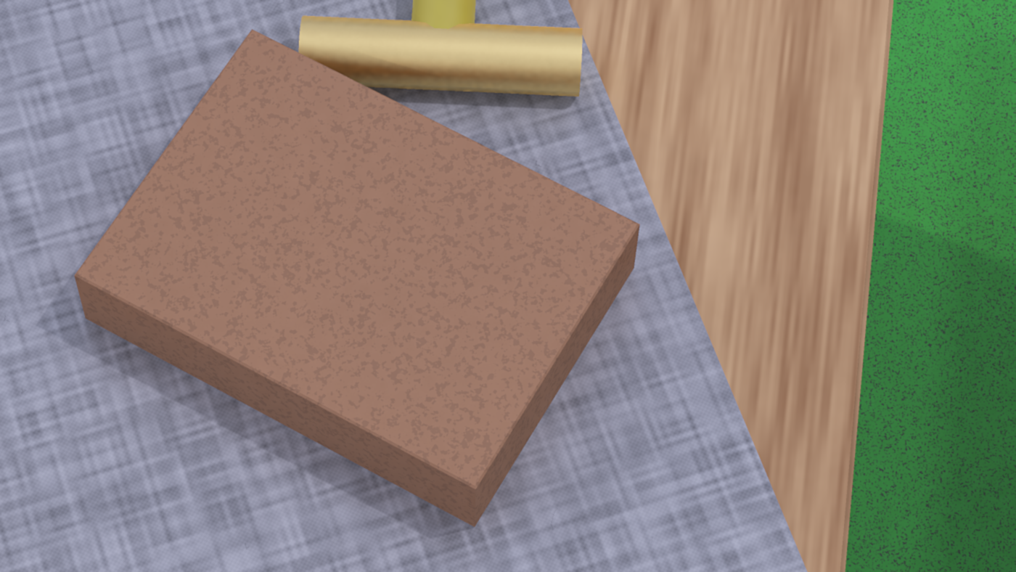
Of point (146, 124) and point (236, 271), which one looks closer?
point (236, 271)

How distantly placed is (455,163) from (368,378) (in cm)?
9.4

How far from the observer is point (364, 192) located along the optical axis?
3.360ft

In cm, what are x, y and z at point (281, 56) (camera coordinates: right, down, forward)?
(-8.7, -8.8, 105.0)

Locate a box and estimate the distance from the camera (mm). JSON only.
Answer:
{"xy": [360, 274], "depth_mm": 1008}

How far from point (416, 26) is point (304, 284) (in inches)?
4.97

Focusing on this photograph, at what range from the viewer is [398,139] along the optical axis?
1.035 m

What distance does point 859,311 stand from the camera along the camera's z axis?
1049 millimetres

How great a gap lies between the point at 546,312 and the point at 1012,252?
1041 millimetres

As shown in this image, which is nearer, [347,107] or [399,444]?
[399,444]

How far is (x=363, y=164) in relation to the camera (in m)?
1.030

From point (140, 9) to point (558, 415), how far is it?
0.243 metres

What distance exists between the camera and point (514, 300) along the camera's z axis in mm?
1005

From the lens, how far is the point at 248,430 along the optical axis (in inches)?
40.15

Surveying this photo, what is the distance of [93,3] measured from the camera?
110.3cm

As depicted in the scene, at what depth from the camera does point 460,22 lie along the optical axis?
1075 millimetres

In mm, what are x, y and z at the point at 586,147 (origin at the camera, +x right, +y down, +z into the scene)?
(31, -54, 1078)

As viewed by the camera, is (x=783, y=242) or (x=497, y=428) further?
(x=783, y=242)
